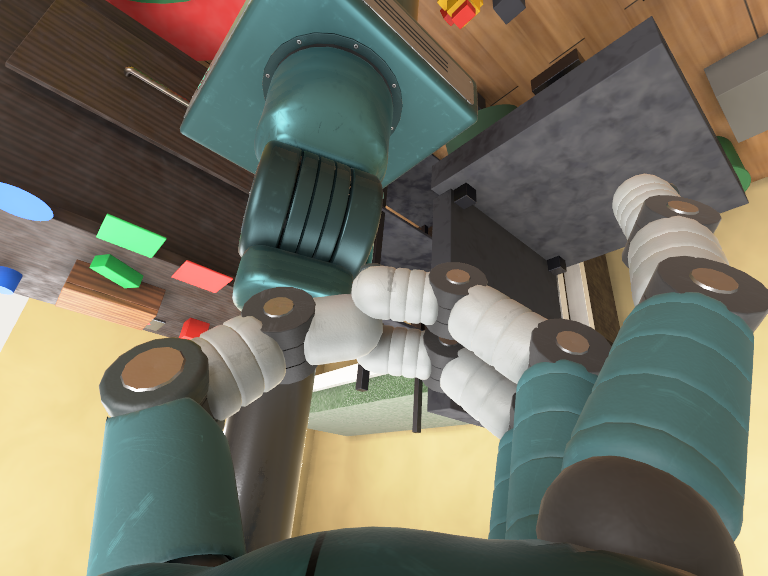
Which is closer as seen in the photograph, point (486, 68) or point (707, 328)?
point (707, 328)

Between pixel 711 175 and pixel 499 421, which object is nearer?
pixel 499 421

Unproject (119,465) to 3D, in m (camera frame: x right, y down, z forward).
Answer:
(-0.049, 0.033, 0.077)

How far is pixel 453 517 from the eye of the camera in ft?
6.926

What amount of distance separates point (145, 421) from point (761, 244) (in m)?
2.080

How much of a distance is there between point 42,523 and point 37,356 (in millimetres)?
871

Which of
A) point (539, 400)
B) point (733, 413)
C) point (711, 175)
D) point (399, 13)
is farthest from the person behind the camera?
point (711, 175)

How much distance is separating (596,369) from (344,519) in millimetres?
3027

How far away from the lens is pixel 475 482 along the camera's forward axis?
82.27 inches

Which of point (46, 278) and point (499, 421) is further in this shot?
point (46, 278)

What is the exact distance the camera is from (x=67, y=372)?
240.3 centimetres

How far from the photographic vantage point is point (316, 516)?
9.617ft

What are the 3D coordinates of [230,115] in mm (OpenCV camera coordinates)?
(-207, -233, 562)

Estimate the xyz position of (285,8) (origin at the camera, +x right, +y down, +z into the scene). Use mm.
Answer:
(-103, -291, 433)

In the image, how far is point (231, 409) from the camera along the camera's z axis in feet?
0.342

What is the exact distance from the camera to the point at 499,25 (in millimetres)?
1202

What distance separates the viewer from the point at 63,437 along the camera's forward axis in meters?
2.304

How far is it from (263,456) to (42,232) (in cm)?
88.2

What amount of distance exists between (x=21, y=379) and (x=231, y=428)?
270.9 cm

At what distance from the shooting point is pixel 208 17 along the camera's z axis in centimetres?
124.3

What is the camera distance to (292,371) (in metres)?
0.118

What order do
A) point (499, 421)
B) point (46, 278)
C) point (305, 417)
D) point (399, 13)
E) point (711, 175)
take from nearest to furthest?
1. point (499, 421)
2. point (305, 417)
3. point (399, 13)
4. point (711, 175)
5. point (46, 278)

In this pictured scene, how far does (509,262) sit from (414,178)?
2.364ft
